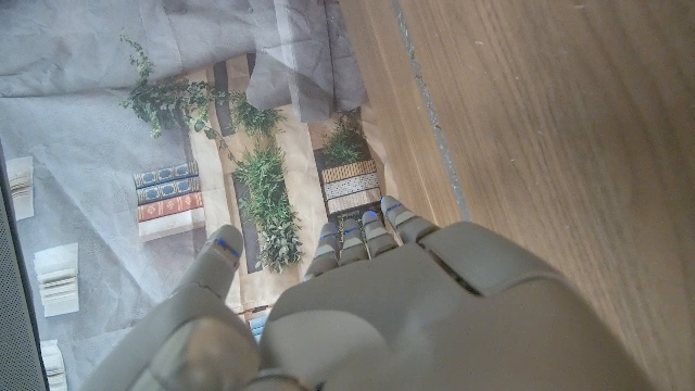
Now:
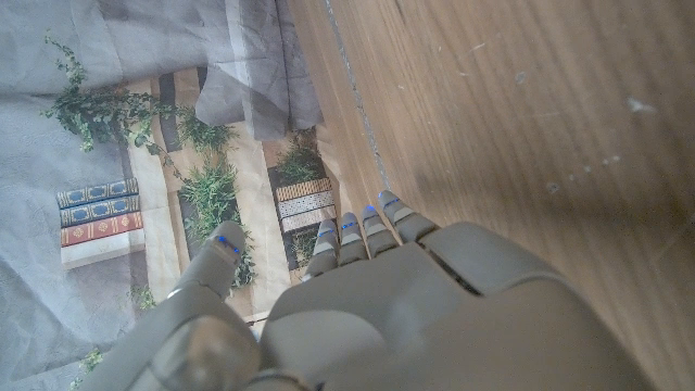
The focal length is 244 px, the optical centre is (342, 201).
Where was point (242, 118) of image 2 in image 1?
[289, 102]
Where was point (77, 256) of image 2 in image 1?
[151, 231]
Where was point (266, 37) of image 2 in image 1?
[311, 18]
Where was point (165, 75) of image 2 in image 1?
[218, 63]
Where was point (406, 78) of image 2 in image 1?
[488, 30]
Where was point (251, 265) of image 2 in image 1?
[298, 244]
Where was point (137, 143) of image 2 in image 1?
[196, 129]
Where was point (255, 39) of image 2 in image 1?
[300, 21]
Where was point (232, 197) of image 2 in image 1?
[281, 178]
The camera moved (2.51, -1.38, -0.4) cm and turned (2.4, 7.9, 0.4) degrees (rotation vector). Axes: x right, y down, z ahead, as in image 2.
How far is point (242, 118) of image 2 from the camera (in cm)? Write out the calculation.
Same point in image 1: (289, 102)
Lens distortion: small, but non-square pixels can throw off triangulation
Depth: about 51.9 cm
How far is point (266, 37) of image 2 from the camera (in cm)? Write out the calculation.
Same point in image 1: (311, 18)
Lens distortion: small, but non-square pixels can throw off triangulation
Depth: about 56.7 cm
